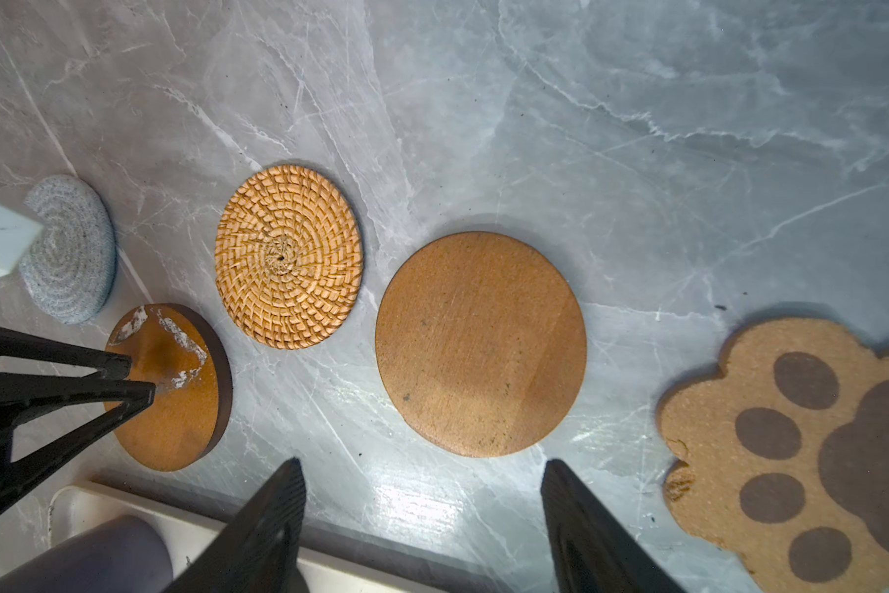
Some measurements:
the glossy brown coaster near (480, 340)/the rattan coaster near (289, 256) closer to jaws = The glossy brown coaster
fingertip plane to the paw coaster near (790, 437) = 4.1 cm
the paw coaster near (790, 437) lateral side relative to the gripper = Right
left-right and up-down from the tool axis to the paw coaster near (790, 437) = Right 15.5 cm; down 3.0 cm
